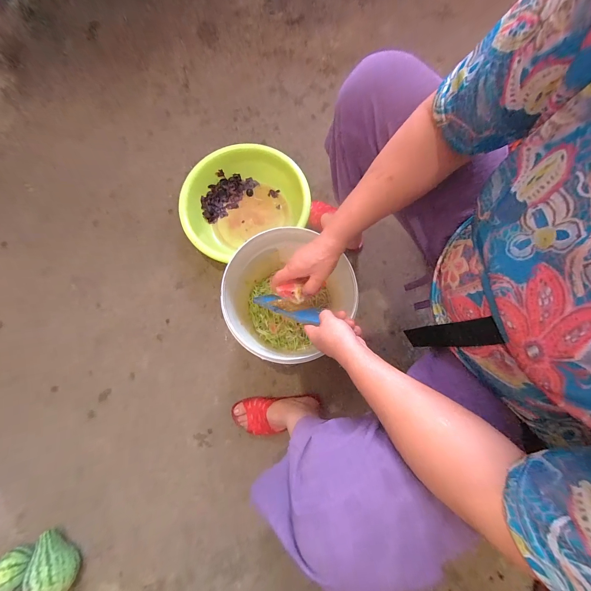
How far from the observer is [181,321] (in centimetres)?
70.1

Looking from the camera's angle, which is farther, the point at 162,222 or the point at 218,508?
the point at 162,222

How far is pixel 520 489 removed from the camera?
191 millimetres

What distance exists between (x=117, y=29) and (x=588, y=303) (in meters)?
1.469

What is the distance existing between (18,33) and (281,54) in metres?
0.816

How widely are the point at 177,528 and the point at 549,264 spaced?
837 millimetres

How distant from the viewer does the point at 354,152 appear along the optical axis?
1.315ft

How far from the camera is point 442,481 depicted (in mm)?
228

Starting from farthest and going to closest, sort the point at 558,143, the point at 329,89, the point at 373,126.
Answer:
1. the point at 329,89
2. the point at 373,126
3. the point at 558,143

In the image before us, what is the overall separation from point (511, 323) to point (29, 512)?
40.70 inches

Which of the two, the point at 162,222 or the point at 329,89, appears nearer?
the point at 162,222

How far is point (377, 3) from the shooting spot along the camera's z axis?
927 millimetres

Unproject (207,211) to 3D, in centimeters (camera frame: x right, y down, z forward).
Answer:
(-25.9, -24.8, 77.0)

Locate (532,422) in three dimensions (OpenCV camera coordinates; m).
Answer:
(0.271, 0.144, 0.297)

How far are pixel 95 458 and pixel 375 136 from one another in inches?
35.93

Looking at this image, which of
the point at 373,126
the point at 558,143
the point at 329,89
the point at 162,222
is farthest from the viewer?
the point at 329,89

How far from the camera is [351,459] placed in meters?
0.290

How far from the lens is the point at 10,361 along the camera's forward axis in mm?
686

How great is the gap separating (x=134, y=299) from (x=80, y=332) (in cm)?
16.8

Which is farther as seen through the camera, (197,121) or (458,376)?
(197,121)

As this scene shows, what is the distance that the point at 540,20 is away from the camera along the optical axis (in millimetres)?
184

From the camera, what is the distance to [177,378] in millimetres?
690

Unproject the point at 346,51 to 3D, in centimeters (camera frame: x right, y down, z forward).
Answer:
(16.8, -80.9, 86.5)
